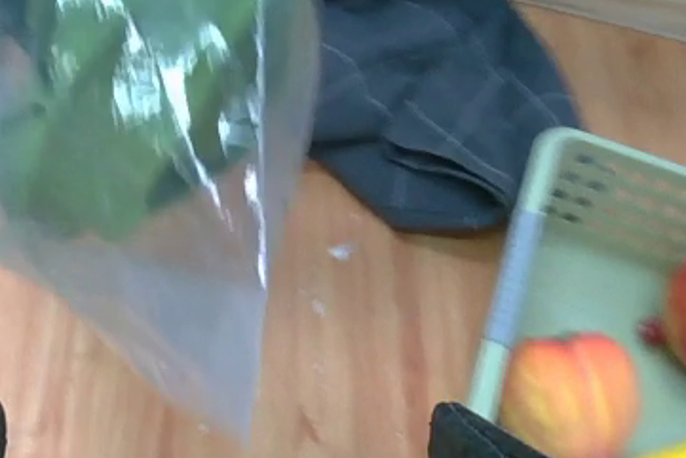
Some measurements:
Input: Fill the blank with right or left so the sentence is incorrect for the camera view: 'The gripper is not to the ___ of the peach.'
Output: left
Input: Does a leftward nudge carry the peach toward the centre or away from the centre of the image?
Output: toward the centre
